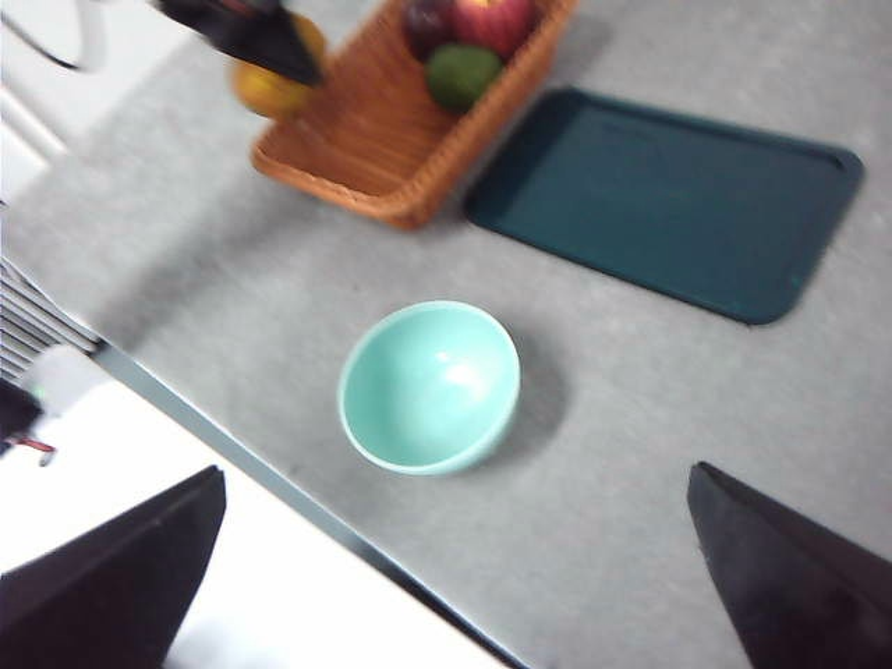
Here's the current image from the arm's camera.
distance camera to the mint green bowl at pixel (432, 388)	45 cm
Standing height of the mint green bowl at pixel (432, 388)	6 cm
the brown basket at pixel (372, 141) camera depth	60 cm
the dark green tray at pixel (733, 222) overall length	26 cm
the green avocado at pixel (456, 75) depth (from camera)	54 cm
